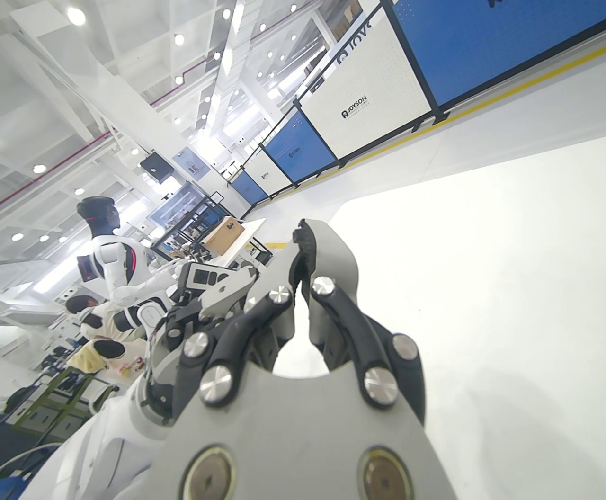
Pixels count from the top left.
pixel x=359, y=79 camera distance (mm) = 2218
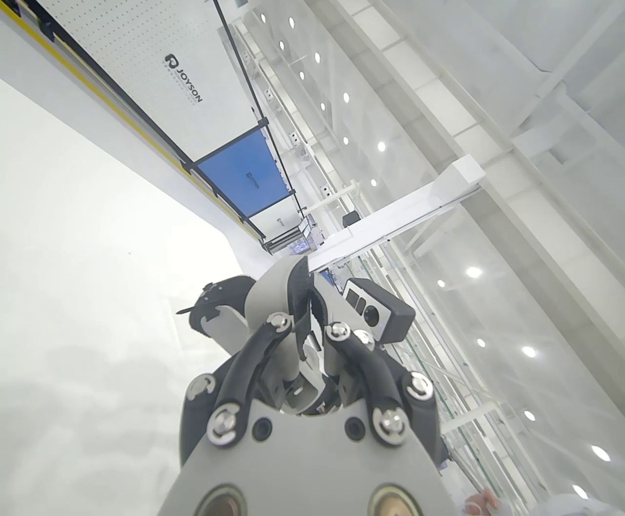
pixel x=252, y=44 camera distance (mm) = 4583
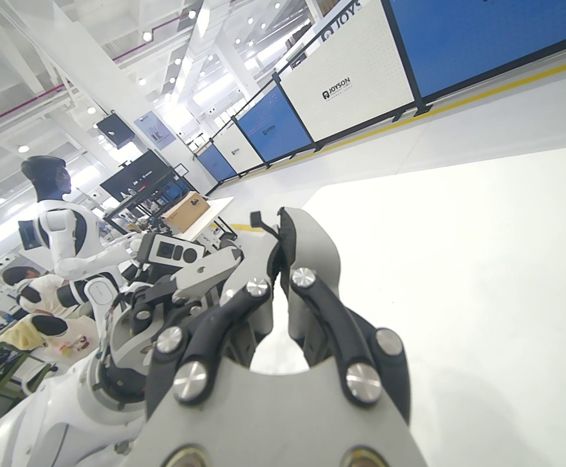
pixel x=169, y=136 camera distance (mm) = 4154
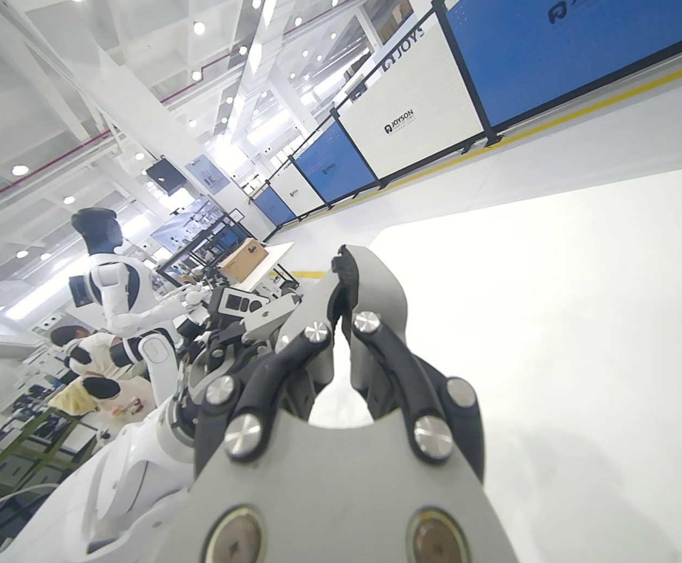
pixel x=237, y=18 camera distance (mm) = 3660
